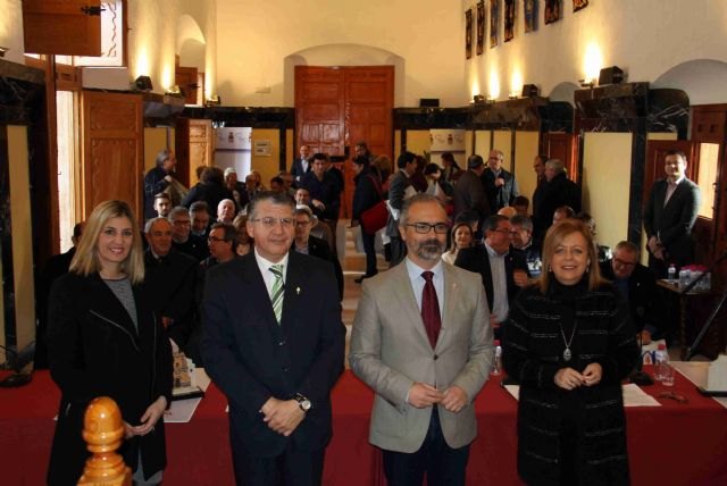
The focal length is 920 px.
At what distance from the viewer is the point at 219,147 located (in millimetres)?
18188

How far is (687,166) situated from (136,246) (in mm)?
6726

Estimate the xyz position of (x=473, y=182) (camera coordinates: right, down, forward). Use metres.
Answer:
(1.37, -0.76, 11.48)

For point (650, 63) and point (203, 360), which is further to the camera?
point (650, 63)

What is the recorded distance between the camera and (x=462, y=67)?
63.1 feet

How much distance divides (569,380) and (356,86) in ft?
54.6

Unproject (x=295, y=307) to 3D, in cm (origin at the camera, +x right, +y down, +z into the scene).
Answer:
(-25, 24, 343)

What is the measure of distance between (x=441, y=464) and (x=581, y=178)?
8.48m

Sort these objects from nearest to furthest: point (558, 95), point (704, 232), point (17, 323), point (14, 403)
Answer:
point (14, 403), point (17, 323), point (704, 232), point (558, 95)

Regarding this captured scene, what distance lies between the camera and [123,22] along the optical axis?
9.62m

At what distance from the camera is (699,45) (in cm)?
783

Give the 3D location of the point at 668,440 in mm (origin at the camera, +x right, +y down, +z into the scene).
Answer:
(1404, 907, 4227)

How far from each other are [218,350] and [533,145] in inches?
432

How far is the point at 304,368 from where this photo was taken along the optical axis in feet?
11.3

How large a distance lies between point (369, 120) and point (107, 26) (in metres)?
10.4

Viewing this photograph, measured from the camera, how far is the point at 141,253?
12.1 feet

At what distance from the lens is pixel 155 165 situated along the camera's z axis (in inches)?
478

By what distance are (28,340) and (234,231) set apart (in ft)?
8.46

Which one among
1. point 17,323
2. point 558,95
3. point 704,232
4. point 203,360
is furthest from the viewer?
point 558,95

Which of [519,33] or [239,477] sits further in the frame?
[519,33]

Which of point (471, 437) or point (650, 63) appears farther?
point (650, 63)

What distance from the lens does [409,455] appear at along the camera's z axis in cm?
362

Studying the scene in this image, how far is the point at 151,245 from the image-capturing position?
6078 mm
